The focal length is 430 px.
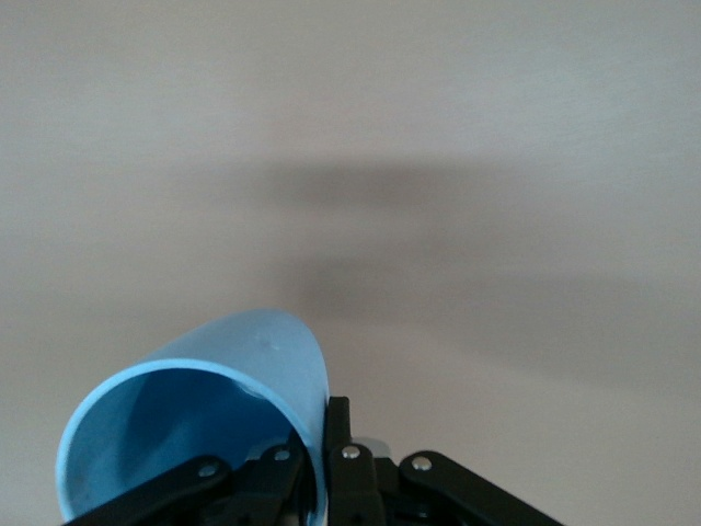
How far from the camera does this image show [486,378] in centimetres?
31.7

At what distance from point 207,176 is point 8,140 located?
0.675 ft

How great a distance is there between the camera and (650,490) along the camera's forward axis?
304 mm

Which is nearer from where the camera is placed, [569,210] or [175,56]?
[569,210]

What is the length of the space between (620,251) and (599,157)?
62 mm

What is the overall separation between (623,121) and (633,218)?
6.0 centimetres

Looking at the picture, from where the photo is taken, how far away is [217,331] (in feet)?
0.651

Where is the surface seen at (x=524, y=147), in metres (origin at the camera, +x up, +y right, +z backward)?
(0.075, 0.109, -0.269)

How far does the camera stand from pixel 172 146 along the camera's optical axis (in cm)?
33.7

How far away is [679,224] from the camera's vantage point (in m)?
0.256

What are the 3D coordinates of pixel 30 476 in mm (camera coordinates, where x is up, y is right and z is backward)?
(-252, -386, -502)

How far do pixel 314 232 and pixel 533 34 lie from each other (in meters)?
0.192

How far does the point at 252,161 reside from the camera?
32.2 cm

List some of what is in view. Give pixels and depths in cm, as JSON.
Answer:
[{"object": "cup", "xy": [208, 411], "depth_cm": 19.1}]

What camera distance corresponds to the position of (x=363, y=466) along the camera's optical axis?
0.111 m

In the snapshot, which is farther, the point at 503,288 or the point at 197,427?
the point at 503,288

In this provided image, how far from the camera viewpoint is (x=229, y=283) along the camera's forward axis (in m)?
0.357

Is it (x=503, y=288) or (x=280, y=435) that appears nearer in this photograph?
(x=280, y=435)
